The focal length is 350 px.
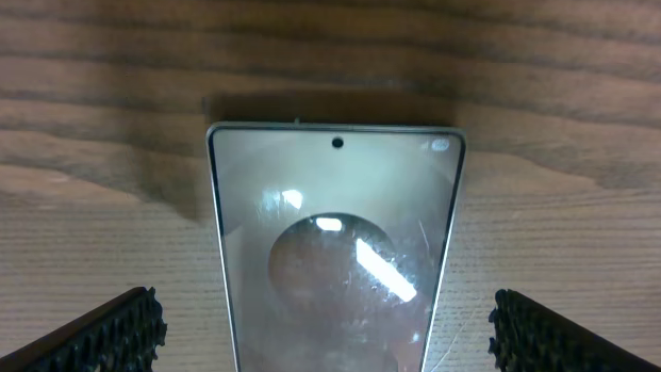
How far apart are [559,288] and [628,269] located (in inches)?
1.10

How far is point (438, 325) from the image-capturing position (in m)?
0.145

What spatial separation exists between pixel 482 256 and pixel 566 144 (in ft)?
0.160

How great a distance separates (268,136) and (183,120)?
2.8cm

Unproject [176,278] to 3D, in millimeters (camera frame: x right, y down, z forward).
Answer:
(-58, 35, 129)

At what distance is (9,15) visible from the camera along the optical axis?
0.092m

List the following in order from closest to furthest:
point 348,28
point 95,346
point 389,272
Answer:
point 95,346, point 348,28, point 389,272

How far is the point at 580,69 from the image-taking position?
0.104 meters

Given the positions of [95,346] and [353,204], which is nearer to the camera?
[95,346]

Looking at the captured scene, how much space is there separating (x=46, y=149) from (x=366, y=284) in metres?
0.113

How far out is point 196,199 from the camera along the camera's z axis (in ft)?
0.382

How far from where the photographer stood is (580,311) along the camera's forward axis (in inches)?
5.72

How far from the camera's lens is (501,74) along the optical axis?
0.341 ft

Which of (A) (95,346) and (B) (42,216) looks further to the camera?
(B) (42,216)

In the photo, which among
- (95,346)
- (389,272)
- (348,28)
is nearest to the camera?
(95,346)

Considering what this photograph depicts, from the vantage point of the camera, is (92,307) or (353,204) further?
(92,307)

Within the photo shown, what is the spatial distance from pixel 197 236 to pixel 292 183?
0.139 feet

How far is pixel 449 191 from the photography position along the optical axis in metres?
0.110

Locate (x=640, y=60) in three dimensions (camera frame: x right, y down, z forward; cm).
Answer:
(9.5, -3.8, 10.4)

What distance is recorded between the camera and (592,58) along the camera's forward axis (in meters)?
0.103

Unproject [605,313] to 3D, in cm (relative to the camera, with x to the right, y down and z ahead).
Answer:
(11.8, 5.5, 14.6)

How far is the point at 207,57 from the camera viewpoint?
0.098 meters

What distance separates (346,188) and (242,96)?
42 millimetres
